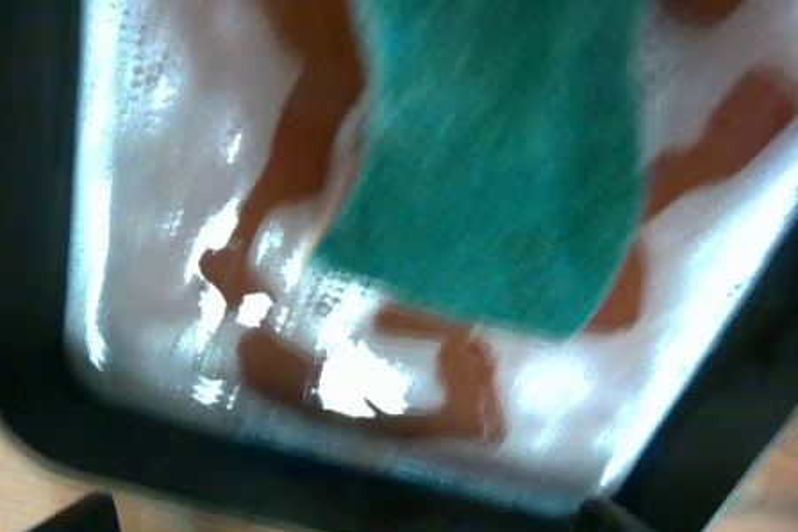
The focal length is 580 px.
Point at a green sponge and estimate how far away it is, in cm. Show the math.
Position in the image: (486, 224)
Opposite edges: (364, 135), (641, 175)
Size in the image = sqrt((641 - 364)^2 + (175 - 135)^2) = 280 px
Physical size: about 6.0 cm
Depth = focal length * physical size / size in the image = 580 * 6.0 / 280 = 12.4 cm
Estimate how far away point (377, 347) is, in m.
0.166
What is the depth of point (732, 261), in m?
0.148
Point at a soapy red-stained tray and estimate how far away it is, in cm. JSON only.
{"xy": [207, 374], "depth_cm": 17.4}
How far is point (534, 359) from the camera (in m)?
0.164
